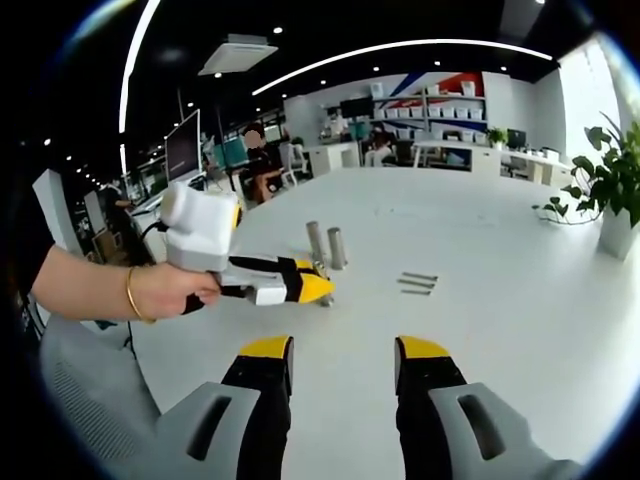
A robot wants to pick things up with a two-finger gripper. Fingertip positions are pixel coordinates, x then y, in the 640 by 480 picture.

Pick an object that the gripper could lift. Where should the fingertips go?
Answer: [[323, 250], [349, 246]]

